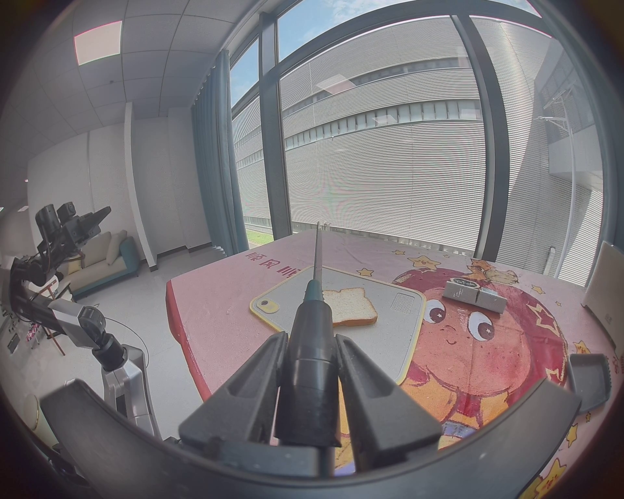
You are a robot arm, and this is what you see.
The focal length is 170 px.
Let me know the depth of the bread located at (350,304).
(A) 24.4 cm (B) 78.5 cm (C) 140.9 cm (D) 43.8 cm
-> A
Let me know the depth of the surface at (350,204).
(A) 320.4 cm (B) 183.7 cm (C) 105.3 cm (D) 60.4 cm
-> C
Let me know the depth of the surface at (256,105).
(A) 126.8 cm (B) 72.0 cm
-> A
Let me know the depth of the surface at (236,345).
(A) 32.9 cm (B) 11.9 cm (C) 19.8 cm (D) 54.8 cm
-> C
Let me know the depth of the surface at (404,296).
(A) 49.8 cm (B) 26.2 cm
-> B
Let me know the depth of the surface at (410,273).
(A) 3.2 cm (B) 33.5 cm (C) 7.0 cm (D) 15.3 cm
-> B
